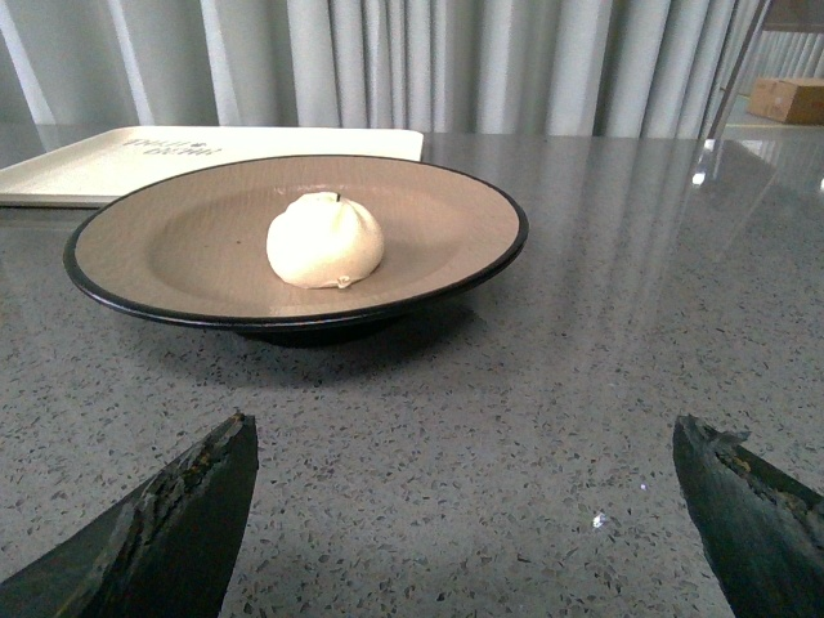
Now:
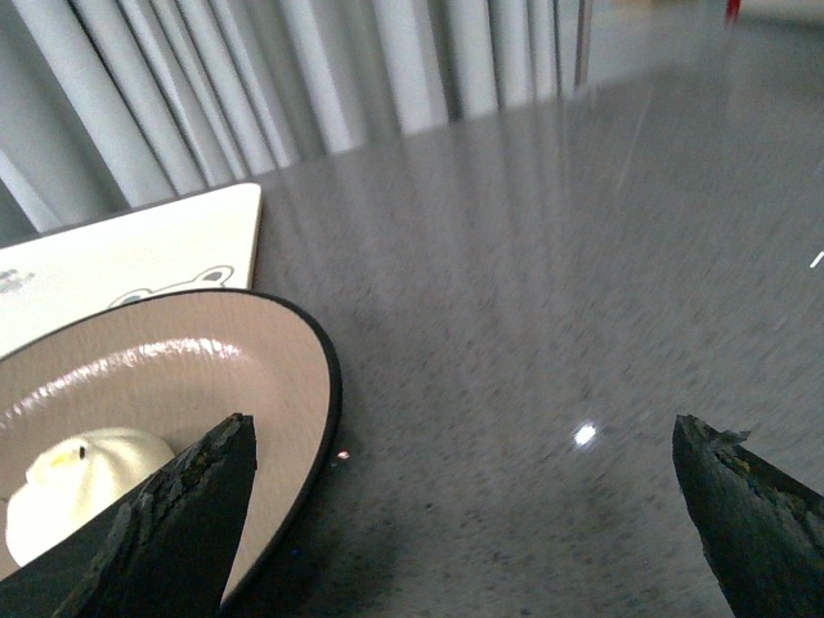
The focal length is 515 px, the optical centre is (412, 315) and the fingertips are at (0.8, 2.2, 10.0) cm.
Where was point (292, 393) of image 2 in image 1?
[479, 222]
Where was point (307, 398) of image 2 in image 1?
[494, 224]
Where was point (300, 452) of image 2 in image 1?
[491, 250]
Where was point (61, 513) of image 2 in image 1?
[320, 229]
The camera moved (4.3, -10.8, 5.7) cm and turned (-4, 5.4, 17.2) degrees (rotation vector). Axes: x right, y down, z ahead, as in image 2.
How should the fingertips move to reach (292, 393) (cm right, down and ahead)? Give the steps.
Match in image 1: (479, 222)
Lens distortion: small
Corrected for the turn = (479, 222) rotated by (4, -5.4, -17.2) degrees = (395, 177)
Parallax in y = 177 - 393 = -216 px
Pixels from centre = 177 - 315 = -138 px
Depth = (focal length * move down - pixels from centre * move ahead) / parallax = (515 * (-10.8) - (-138) * 5.7) / (-216) = (-5562 - (-786.6)) / (-216) = -4775.4 / (-216) = 22.1 cm
Right of the camera = (x - centre x) * depth / focal length = (292 - 412) * 22.1 / 515 = -5.1 cm
Down from the camera = (y - centre y) * depth / focal length = (393 - 315) * 22.1 / 515 = 3.3 cm
Offset = (right, down, depth) - fingertips = (-5.1, 3.3, 22.1) - (0.8, 2.2, 10.0) = (-5.9, 1.1, 12.1) cm
Between the fingers? no
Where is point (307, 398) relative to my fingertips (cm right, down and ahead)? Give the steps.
Match in image 1: (494, 224)
Lens distortion: small
Corrected for the turn = (494, 224) rotated by (4, -5.4, -17.2) degrees = (410, 175)
Parallax in y = 175 - 398 = -223 px
Pixels from centre = 175 - 315 = -140 px
Depth = (focal length * move down - pixels from centre * move ahead) / parallax = (515 * (-10.8) - (-140) * 5.7) / (-223) = (-5562 - (-798)) / (-223) = -4764 / (-223) = 21.4 cm
Right of the camera = (x - centre x) * depth / focal length = (307 - 412) * 21.4 / 515 = -4.4 cm
Down from the camera = (y - centre y) * depth / focal length = (398 - 315) * 21.4 / 515 = 3.4 cm
Offset = (right, down, depth) - fingertips = (-4.4, 3.4, 21.4) - (0.8, 2.2, 10.0) = (-5.2, 1.2, 11.4) cm
Between the fingers? no
